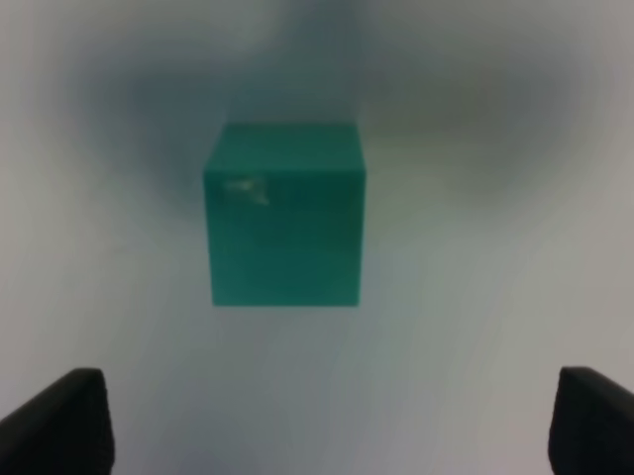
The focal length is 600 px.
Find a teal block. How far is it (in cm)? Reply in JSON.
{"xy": [284, 185], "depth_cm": 13.4}
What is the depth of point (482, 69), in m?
0.147
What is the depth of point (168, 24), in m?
0.141
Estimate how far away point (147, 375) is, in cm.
17.4
